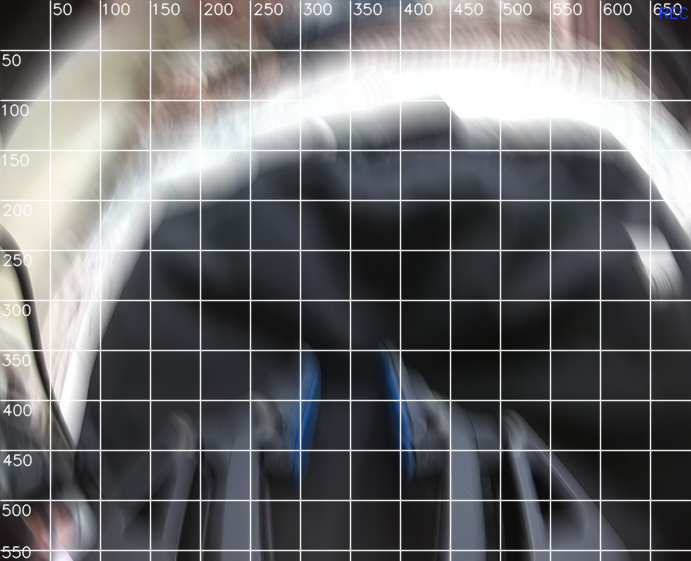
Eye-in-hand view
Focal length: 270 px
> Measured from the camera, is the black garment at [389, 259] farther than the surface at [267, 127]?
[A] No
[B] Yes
[A] No
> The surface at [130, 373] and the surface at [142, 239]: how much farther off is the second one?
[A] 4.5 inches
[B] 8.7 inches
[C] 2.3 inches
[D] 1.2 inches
[C] 2.3 inches
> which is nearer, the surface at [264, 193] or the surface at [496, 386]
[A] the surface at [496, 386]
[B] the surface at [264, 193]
[A] the surface at [496, 386]
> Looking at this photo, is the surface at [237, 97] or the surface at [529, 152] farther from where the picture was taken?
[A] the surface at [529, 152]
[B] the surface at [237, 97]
[B] the surface at [237, 97]
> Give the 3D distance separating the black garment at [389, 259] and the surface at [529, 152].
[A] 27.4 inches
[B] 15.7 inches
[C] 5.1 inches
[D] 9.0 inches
[C] 5.1 inches
